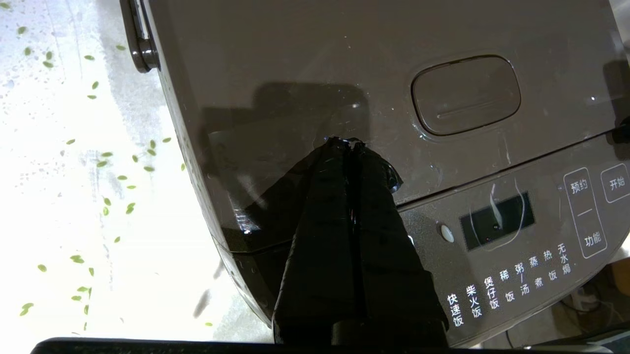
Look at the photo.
From where this photo was taken, how far away is the oblong button at column 466, row 95 (mm)? A rough figure will do. Answer: 140 millimetres
Checking: how far is the spot at pixel column 166, row 331 from my camera right now (mm)? A rough figure will do. Answer: 283 millimetres
is the spot at pixel column 126, row 179 more distant from the lens than the spot at pixel column 548, row 19
(yes/no) Answer: yes
The spot at pixel column 531, row 255 and the spot at pixel column 285, row 172: which one is nearer to the camera? Answer: the spot at pixel column 285, row 172
the depth at the spot at pixel column 296, row 83 (mm)? A rough figure will do. Answer: 126 millimetres
